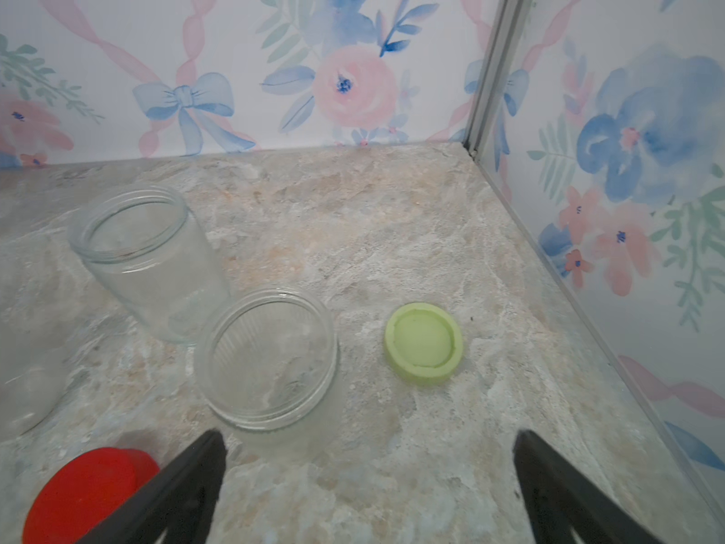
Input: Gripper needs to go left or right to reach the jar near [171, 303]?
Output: Left, I think.
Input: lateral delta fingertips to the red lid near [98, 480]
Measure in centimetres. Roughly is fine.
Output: For the red lid near [98, 480]: 20 centimetres to the left.
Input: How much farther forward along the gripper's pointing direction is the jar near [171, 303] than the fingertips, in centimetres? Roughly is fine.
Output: It's 15 centimetres.
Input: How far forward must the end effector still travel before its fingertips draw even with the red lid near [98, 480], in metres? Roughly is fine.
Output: Still 0.07 metres.
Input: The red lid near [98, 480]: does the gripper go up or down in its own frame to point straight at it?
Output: For pointing at the red lid near [98, 480], the required vertical shift in the gripper frame is down.
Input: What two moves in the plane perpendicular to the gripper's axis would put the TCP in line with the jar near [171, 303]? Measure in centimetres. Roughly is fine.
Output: The sideways and vertical offset from the gripper's axis to the jar near [171, 303] is 17 centimetres to the left and 5 centimetres down.
